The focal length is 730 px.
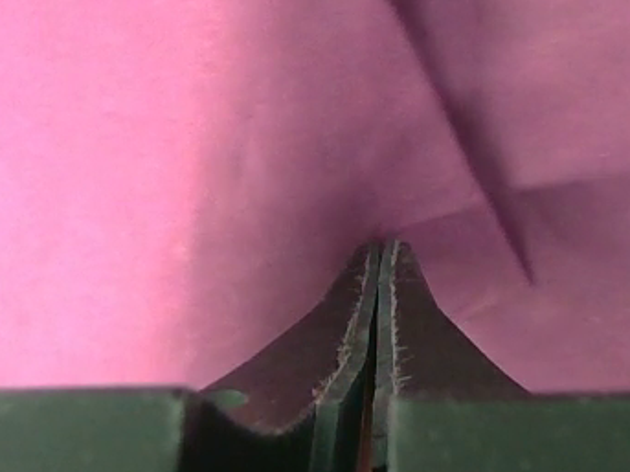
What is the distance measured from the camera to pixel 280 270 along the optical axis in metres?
0.139

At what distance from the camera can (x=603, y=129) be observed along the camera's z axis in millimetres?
137

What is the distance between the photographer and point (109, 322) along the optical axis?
0.156 metres

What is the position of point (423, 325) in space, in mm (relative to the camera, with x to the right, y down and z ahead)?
(15, 12, 99)

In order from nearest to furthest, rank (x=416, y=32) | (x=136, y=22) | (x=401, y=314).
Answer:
(x=401, y=314), (x=136, y=22), (x=416, y=32)

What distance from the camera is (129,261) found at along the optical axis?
14.8 centimetres

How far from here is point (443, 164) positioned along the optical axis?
0.456 feet

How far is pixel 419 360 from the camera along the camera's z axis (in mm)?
87

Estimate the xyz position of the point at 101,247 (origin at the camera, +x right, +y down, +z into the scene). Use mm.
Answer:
(-41, 2, 150)

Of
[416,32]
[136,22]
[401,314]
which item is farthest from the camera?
[416,32]

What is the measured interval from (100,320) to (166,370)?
1.8 cm

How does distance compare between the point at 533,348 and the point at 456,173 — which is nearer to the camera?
the point at 456,173

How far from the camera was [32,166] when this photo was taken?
15.1cm

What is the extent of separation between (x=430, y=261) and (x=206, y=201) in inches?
1.83

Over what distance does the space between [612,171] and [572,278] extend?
1.00 inches

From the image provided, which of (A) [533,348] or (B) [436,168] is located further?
(A) [533,348]

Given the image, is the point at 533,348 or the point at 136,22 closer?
the point at 136,22

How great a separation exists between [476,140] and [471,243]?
0.071 ft

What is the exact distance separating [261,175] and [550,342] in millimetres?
76

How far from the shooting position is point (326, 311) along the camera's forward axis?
10.8 cm

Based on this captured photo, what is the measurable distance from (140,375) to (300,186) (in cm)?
5.4

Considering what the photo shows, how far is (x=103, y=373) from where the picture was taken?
6.38 inches

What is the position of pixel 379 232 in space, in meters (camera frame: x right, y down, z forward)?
(0.013, -0.001, 0.142)
